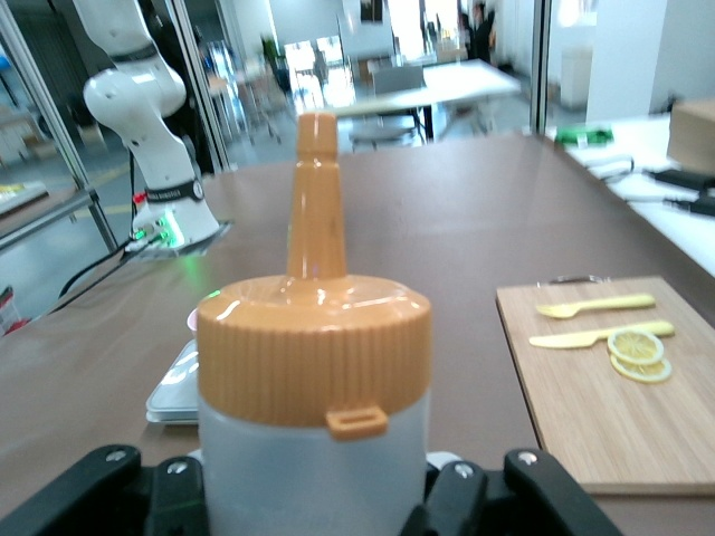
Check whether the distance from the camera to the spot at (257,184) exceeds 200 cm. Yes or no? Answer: No.
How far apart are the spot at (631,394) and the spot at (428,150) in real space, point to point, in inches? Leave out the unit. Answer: 46.9
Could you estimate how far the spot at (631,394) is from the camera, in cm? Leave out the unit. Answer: 45.3
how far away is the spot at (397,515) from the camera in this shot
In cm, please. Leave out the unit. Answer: 8.9
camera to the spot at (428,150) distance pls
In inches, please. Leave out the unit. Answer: 59.4
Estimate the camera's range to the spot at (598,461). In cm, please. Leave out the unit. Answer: 39.6
